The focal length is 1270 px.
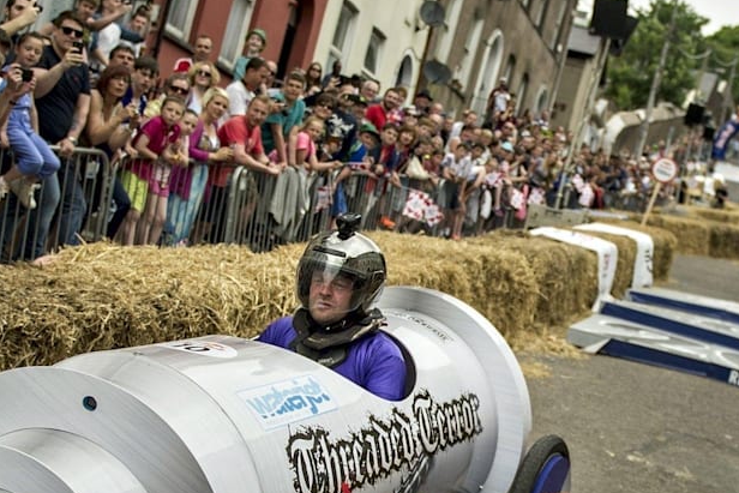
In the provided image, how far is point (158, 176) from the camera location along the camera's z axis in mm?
9843

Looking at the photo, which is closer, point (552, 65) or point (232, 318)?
point (232, 318)

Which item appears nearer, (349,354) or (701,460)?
(349,354)

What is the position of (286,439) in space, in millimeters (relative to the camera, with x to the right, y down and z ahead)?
(-269, 630, 4155)

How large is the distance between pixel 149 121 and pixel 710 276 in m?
22.1

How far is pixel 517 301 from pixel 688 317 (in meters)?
5.60

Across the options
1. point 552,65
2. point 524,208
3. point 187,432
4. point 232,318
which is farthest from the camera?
point 552,65

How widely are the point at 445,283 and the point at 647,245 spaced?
11.5 m

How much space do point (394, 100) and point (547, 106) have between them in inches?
1363

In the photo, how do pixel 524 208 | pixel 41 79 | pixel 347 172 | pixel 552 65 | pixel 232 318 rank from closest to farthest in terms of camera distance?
pixel 232 318 → pixel 41 79 → pixel 347 172 → pixel 524 208 → pixel 552 65

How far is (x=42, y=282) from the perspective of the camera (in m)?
6.35

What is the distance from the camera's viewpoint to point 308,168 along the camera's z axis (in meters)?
12.5

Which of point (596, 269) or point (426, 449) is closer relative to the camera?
point (426, 449)

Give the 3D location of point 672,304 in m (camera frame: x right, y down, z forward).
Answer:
(4.97, 0.94, 20.54)

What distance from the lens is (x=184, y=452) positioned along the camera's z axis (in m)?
3.73

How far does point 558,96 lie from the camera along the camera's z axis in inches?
2640

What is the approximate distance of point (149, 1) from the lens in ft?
41.1

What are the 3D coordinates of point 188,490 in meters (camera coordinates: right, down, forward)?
(-0.53, 0.72, 3.75)

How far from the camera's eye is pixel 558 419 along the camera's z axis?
1043 cm

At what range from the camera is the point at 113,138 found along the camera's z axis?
9123mm

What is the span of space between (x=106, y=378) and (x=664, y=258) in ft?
70.4

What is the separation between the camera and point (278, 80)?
22.7 m

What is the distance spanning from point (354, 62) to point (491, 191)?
825cm
